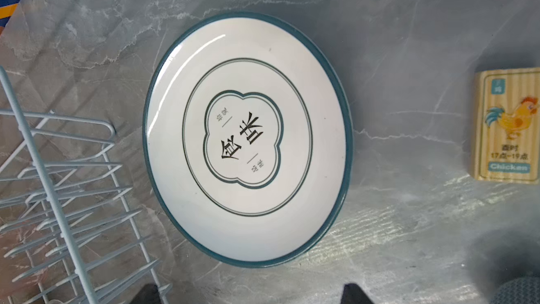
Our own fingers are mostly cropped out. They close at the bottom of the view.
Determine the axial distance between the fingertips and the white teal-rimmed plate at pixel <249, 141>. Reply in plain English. I'd say 131 millimetres.
